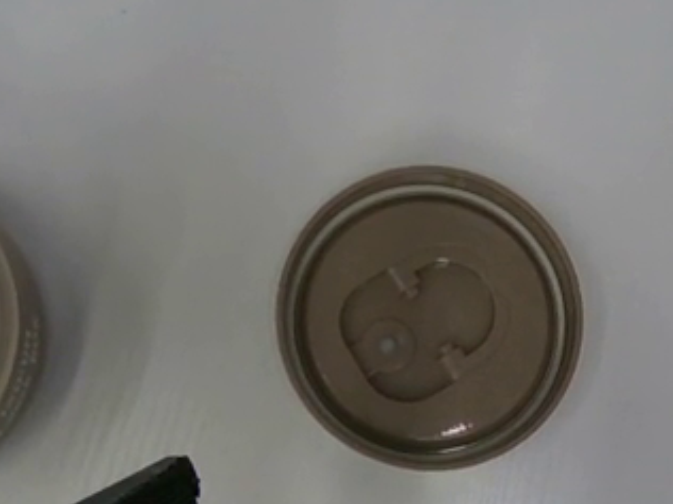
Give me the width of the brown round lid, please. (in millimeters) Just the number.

117

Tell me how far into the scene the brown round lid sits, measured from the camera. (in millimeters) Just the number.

330

